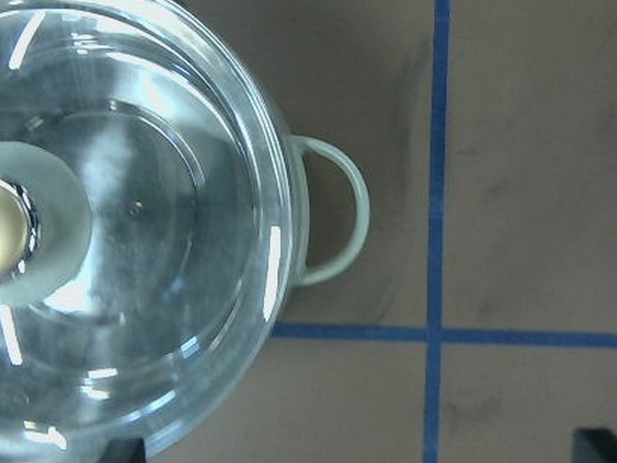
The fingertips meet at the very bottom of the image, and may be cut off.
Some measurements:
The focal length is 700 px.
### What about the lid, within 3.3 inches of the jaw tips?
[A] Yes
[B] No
B

